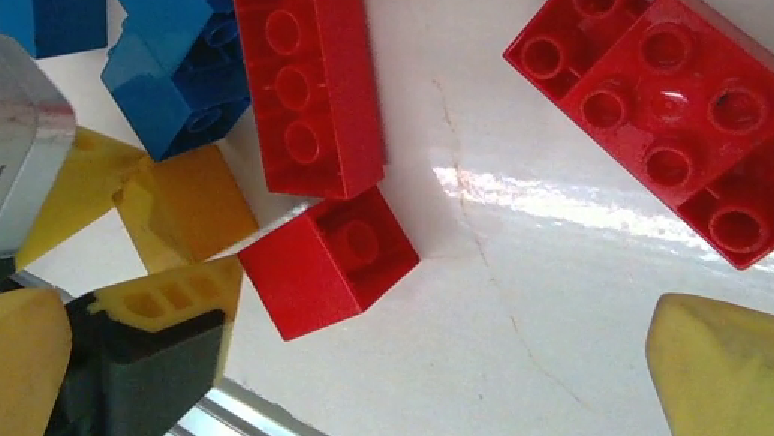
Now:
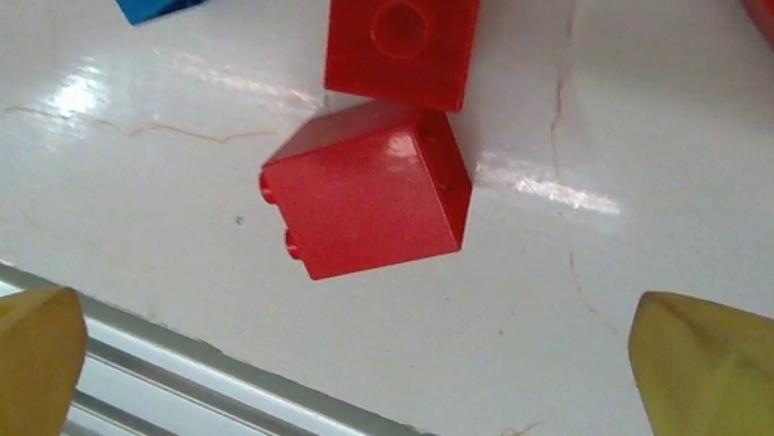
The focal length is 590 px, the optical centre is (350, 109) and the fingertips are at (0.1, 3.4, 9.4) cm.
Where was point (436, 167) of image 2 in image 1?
[360, 243]
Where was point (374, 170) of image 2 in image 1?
[300, 255]
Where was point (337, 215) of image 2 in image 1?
[287, 290]
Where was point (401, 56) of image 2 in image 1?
[307, 161]
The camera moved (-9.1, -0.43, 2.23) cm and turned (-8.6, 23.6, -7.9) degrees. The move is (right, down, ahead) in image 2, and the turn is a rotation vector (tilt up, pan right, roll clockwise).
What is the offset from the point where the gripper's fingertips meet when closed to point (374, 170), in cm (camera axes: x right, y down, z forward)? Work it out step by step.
In image 1: (300, 255)
Lens distortion: small
Corrected for the turn = (300, 255) rotated by (8.6, -23.6, 7.9) degrees = (19, 149)
Shift in x = 19 - 374 = -355 px
Pixels from centre = 19 - 350 = -331 px
Depth = (focal length * move right - pixels from centre * move ahead) / shift = (590 * (-9.1) - (-331) * 2.23) / (-355) = (-5369 - (-738.13)) / (-355) = -4630.87 / (-355) = 13.0 cm
Right of the camera = (x - centre x) * depth / focal length = (374 - 350) * 13.0 / 590 = 0.5 cm
Down from the camera = (y - centre y) * depth / focal length = (170 - 109) * 13.0 / 590 = 1.3 cm
Offset = (right, down, depth) - fingertips = (0.5, 1.3, 13.0) - (0.1, 3.4, 9.4) = (0.4, -2.1, 3.6) cm
Between the fingers? no
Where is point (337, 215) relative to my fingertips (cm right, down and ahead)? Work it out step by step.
In image 1: (287, 290)
Lens distortion: small
Corrected for the turn = (287, 290) rotated by (8.6, -23.6, 7.9) degrees = (-1, 186)
Shift in x = -1 - 337 = -338 px
Pixels from centre = -1 - 350 = -351 px
Depth = (focal length * move right - pixels from centre * move ahead) / shift = (590 * (-9.1) - (-351) * 2.23) / (-338) = (-5369 - (-782.73)) / (-338) = -4586.27 / (-338) = 13.6 cm
Right of the camera = (x - centre x) * depth / focal length = (337 - 350) * 13.6 / 590 = -0.3 cm
Down from the camera = (y - centre y) * depth / focal length = (215 - 109) * 13.6 / 590 = 2.4 cm
Offset = (right, down, depth) - fingertips = (-0.3, 2.4, 13.6) - (0.1, 3.4, 9.4) = (-0.4, -1.0, 4.2) cm
Between the fingers? no
